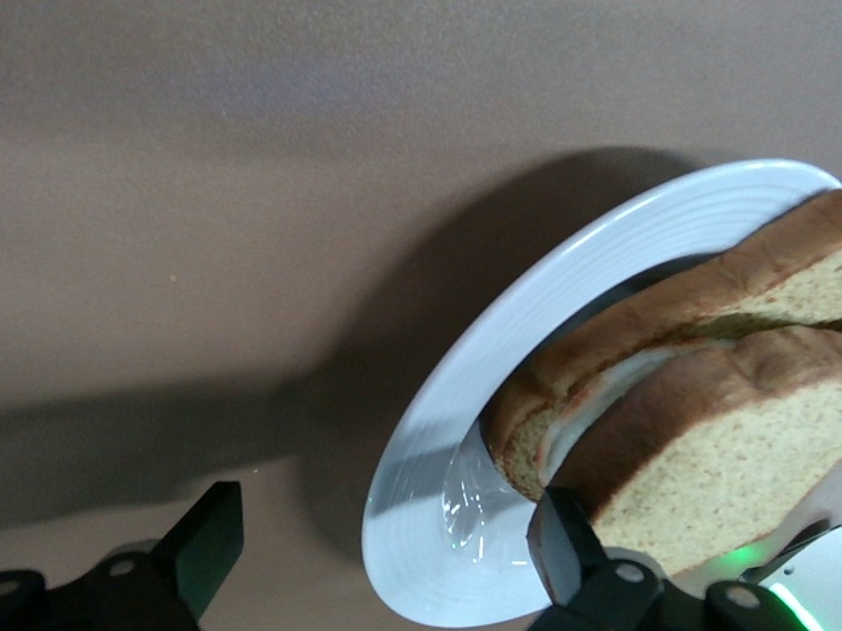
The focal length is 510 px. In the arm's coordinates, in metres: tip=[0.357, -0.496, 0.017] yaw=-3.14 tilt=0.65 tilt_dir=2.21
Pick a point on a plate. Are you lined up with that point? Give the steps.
Plate: pixel (447, 472)
Going straight down, the gripper lands at: (393, 514)
Gap right in the image ~ 0.019 m
Gap up in the image ~ 0.012 m
Image right, in the arm's axes = (cos(yaw), sin(yaw)) = (cos(-3.14), sin(-3.14)) = (-1.000, -0.002)
Image up, in the arm's axes = (-sin(yaw), cos(yaw)) = (0.002, -1.000)
Move = gap right * image right + gap up * image up = 0.019 * (-1.000, -0.002) + 0.012 * (0.002, -1.000) = (-0.019, -0.012) m
Target = tip + move = (0.357, -0.496) + (-0.019, -0.012) = (0.338, -0.508) m
Length of the move = sqrt((-0.019)**2 + (-0.012)**2) = 0.022 m
Lined up (within 0.02 m)? 0.022 >= 0.02, so no
